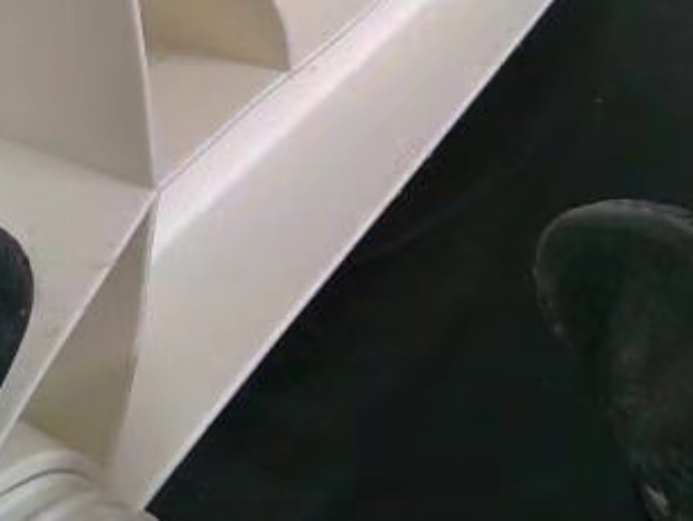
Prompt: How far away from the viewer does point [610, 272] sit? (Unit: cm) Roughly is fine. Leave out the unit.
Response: 10

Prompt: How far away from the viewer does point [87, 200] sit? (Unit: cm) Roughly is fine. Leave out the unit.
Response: 12

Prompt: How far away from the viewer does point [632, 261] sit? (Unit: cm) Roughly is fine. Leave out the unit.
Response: 9

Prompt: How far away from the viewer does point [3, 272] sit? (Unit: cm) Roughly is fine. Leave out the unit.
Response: 9

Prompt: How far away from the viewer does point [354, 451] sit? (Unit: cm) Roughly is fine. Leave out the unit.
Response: 22

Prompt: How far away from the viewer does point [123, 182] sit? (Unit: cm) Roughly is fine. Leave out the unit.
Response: 12

